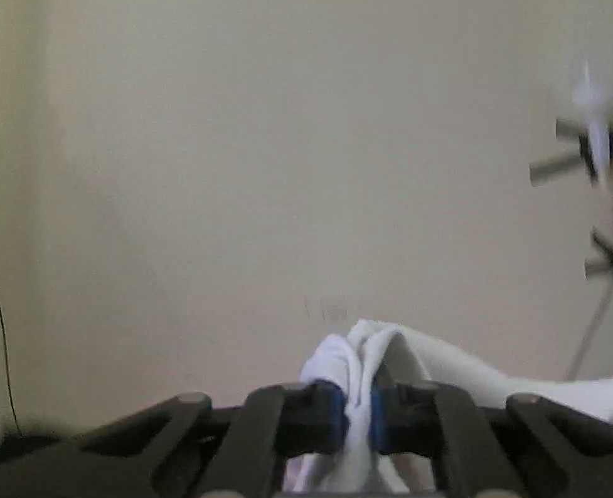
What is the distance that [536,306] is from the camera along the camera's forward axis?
2.222 ft

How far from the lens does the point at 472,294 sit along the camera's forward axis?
672mm

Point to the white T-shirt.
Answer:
[448,374]

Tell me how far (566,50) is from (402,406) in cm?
82.0

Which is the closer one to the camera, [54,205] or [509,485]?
[509,485]

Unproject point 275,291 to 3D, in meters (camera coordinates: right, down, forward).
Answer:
(-0.044, 0.059, 0.659)

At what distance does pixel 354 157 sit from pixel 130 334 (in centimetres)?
41.5

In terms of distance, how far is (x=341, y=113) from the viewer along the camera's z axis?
0.664 metres

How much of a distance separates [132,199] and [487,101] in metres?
0.559

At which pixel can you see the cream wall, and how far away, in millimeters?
(285, 137), 660 millimeters

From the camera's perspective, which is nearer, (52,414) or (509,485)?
(509,485)

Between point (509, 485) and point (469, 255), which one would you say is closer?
point (509, 485)

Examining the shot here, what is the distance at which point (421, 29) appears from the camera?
669 mm

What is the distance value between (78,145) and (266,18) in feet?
1.127

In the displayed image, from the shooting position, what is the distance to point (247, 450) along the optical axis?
0.075 m

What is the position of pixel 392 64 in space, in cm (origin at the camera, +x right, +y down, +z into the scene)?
(12.6, -28.1, 66.7)

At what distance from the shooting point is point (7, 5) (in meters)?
0.630

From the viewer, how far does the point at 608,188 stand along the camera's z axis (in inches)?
26.94

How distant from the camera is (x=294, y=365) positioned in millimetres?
660
